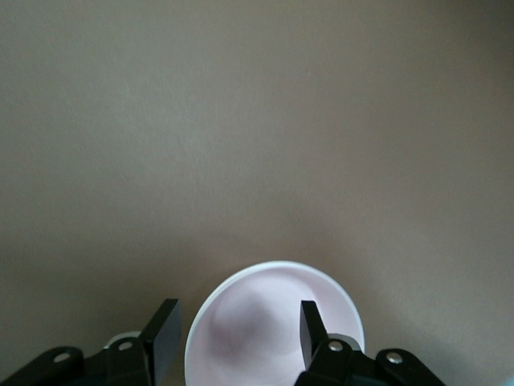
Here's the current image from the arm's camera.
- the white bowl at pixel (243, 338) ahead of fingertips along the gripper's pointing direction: 2.5 inches
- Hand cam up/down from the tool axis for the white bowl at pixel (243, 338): Down
